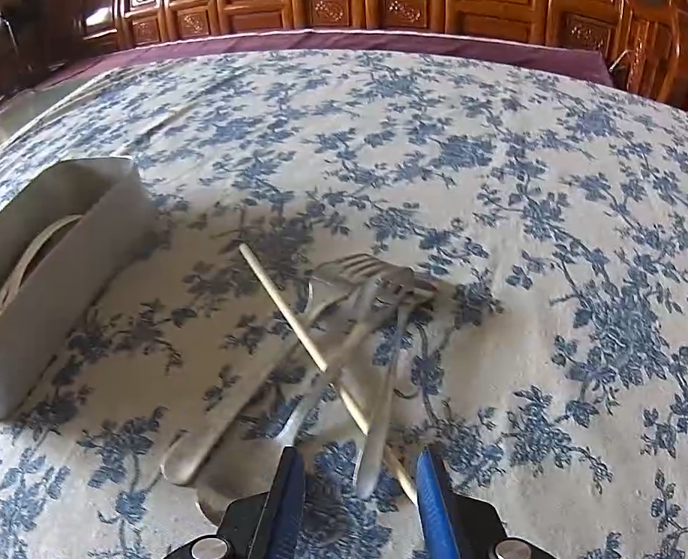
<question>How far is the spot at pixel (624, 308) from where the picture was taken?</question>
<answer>Depth: 0.247 meters.</answer>
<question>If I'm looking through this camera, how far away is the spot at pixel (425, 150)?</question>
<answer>Its depth is about 0.388 meters.</answer>
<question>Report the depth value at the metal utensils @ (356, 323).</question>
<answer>Estimated at 0.253 meters.</answer>
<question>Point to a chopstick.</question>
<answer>(302, 338)</answer>
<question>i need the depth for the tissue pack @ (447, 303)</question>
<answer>This photo doesn't show any tissue pack.</answer>
